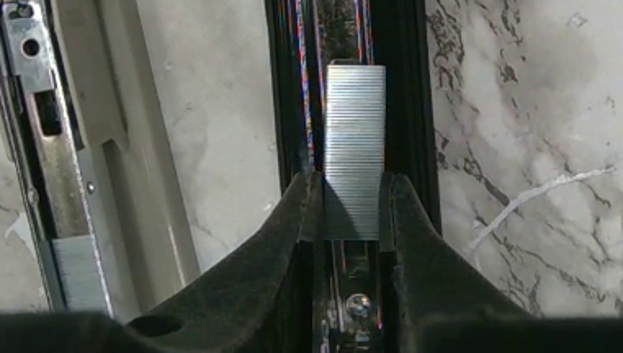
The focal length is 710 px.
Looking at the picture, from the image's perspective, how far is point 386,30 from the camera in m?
0.15

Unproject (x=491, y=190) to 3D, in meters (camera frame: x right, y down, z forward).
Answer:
(0.048, 0.004, 0.185)

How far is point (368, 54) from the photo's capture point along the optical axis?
153mm

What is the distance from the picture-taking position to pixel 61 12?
164 millimetres

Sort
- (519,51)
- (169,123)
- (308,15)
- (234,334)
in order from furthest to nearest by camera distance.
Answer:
1. (169,123)
2. (519,51)
3. (308,15)
4. (234,334)

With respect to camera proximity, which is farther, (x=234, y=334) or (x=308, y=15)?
(x=308, y=15)

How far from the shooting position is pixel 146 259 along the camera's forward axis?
0.636ft

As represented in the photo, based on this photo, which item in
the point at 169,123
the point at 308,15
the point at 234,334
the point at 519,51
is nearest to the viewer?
the point at 234,334

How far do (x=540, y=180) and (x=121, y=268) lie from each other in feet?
0.35

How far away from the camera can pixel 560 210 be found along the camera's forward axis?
18.4cm

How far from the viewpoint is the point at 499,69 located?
0.18 metres

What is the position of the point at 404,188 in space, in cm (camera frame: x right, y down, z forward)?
(1.7, 0.2, 12.9)

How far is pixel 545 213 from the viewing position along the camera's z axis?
0.18 metres

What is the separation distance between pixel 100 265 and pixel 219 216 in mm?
35

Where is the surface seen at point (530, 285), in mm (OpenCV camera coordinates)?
(59, 29, 191)

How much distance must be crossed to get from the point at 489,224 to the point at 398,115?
4.7 cm

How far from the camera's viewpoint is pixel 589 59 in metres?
0.17

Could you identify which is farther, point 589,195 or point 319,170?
point 589,195

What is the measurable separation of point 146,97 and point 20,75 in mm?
31

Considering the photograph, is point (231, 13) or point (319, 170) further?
point (231, 13)

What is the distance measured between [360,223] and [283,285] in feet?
0.21

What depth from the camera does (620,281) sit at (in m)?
0.19

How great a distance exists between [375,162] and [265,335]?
0.272 ft
